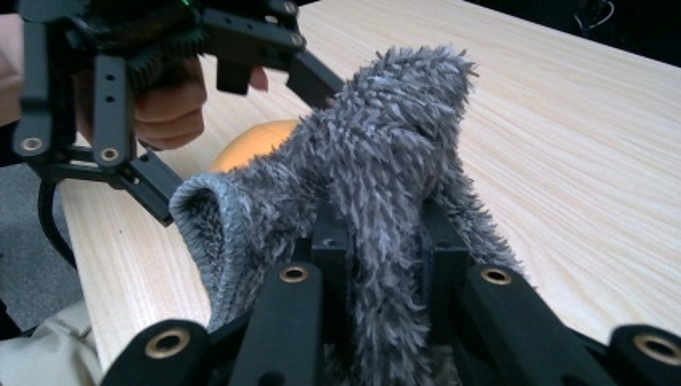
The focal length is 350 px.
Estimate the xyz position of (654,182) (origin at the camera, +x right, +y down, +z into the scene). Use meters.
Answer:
(0.247, -0.008, 0.272)

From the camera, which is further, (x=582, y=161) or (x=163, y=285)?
(x=582, y=161)

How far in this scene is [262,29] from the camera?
173mm

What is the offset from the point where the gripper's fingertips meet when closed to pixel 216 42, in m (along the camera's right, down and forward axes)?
(-0.070, -0.080, 0.059)

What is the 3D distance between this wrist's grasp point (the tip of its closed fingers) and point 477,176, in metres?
0.202

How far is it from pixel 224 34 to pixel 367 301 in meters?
0.151

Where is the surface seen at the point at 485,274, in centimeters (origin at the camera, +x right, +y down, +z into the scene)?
(2.9, 1.6, 6.9)

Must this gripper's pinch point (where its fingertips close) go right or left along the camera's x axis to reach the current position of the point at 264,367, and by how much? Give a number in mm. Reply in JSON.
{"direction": "left", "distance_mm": 19}

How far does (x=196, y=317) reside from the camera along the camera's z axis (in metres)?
0.211

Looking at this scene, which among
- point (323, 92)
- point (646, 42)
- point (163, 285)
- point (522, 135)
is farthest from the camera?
point (646, 42)

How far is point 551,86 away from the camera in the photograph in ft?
1.233

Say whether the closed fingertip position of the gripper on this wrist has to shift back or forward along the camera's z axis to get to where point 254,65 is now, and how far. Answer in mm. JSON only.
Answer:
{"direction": "forward", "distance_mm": 71}

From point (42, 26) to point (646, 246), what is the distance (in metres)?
0.350

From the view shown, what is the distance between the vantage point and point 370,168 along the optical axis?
3.22 inches

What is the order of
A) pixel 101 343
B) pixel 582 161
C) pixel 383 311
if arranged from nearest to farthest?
pixel 383 311 < pixel 101 343 < pixel 582 161

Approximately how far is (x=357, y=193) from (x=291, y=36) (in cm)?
12.9

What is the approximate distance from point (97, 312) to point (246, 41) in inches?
7.37

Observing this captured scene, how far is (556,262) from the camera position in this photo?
8.91 inches

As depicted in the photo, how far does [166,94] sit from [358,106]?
5.52 inches

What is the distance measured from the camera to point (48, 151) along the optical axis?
0.133 metres

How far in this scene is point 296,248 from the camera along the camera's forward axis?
85mm

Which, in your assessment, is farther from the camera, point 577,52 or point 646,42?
point 646,42

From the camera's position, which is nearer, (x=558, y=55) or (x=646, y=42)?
(x=558, y=55)

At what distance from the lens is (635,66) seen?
39.8 centimetres

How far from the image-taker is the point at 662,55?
4.375 feet

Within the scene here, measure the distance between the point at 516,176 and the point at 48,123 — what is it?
0.297 metres

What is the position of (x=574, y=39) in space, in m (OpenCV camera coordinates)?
(0.308, -0.201, 0.455)
